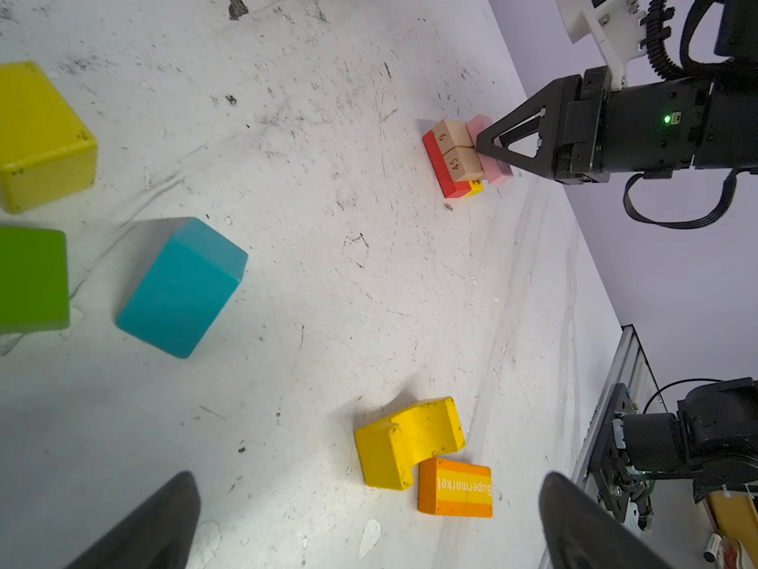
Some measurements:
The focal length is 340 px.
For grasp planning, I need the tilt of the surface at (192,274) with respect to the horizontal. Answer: 43°
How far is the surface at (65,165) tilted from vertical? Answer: 1°
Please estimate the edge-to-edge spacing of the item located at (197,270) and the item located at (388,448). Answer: 0.090 m
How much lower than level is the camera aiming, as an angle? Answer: 43°
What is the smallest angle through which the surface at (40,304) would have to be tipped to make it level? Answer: 3°
